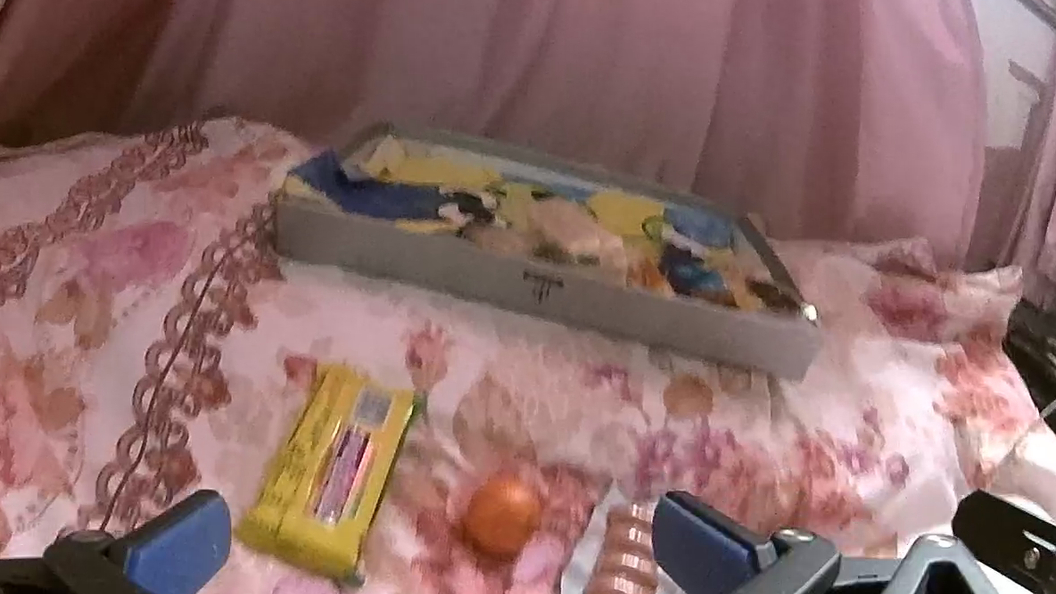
Estimate the yellow packet at (325, 480)'s real width, not how big it looks in the image. -> 5.1 cm
Estimate the camera's range to the yellow packet at (325, 480). -> 29.0 cm
